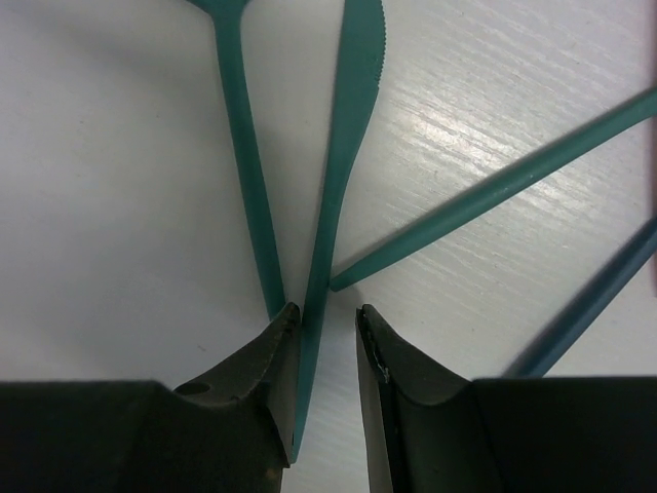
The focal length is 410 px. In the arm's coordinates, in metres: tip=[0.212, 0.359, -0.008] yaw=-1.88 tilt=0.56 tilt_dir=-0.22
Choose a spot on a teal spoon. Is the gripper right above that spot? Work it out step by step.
Teal spoon: at (272, 290)
Spot straight below the gripper: (329, 306)
Offset right in the image ≈ -0.021 m
Offset up in the image ≈ 0.007 m
Image right, in the arm's axes = (cos(yaw), sin(yaw)) = (cos(-1.88), sin(-1.88)) = (-0.304, -0.953)
Image up, in the arm's axes = (-sin(yaw), cos(yaw)) = (0.953, -0.304)
Move = offset right × image right + offset up × image up = -0.021 × (-0.304, -0.953) + 0.007 × (0.953, -0.304) = (0.013, 0.018) m
Goal = tip + move = (0.212, 0.359) + (0.013, 0.018) = (0.225, 0.377) m
Distance to move = √(0.013² + 0.018²) = 0.022 m
Lined up (within 0.02 m)? 0.022 ≥ 0.02, so no
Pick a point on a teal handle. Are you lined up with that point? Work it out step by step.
Teal handle: at (514, 179)
Spot straight below the gripper: (329, 306)
Offset right in the image ≈ 0.063 m
Offset up in the image ≈ 0.049 m
Image right, in the arm's axes = (cos(yaw), sin(yaw)) = (cos(-1.88), sin(-1.88)) = (-0.304, -0.953)
Image up, in the arm's axes = (-sin(yaw), cos(yaw)) = (0.953, -0.304)
Move = offset right × image right + offset up × image up = 0.063 × (-0.304, -0.953) + 0.049 × (0.953, -0.304) = (0.028, -0.075) m
Goal = tip + move = (0.212, 0.359) + (0.028, -0.075) = (0.240, 0.284) m
Distance to move = √(0.028² + (-0.075)²) = 0.080 m
Lined up (within 0.02 m)? 0.080 ≥ 0.02, so no
